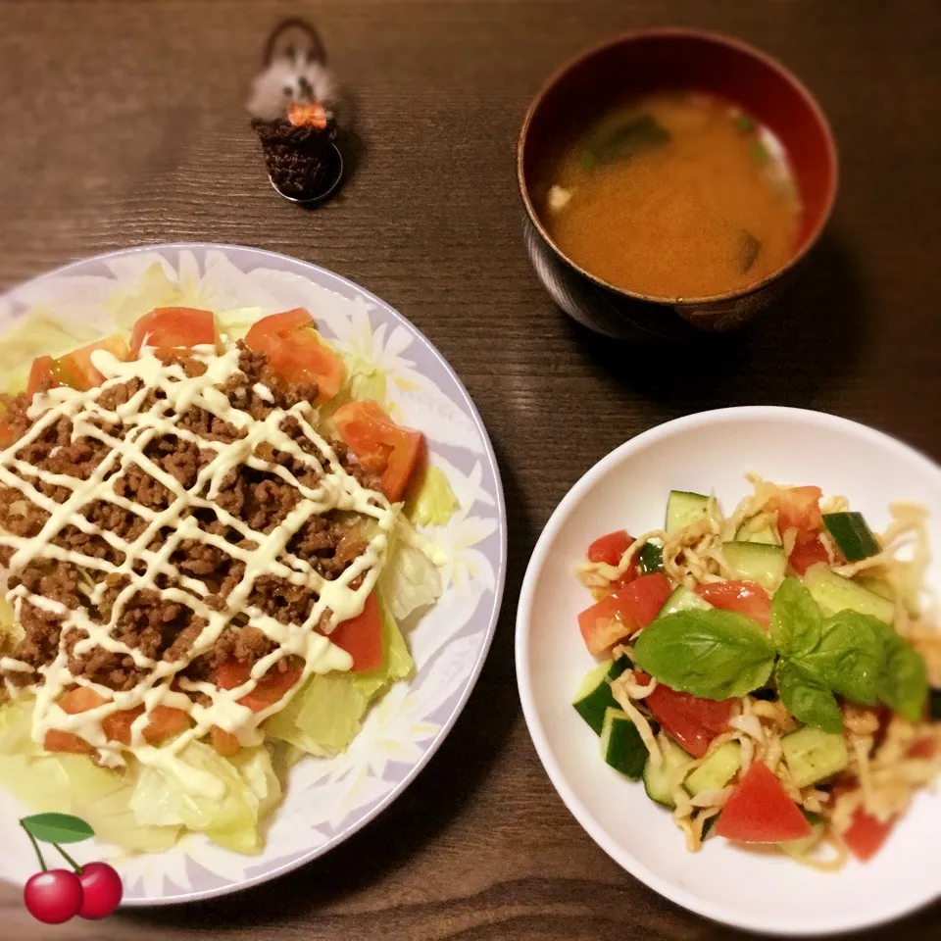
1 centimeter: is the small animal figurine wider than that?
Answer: yes
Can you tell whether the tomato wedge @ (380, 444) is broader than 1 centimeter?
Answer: yes
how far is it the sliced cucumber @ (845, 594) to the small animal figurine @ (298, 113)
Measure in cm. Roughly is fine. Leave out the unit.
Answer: 25
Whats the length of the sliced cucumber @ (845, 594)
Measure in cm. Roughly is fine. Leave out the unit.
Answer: 3
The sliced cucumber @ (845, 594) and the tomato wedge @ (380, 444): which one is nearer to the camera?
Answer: sliced cucumber
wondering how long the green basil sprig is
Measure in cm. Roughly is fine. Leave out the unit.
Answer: 10
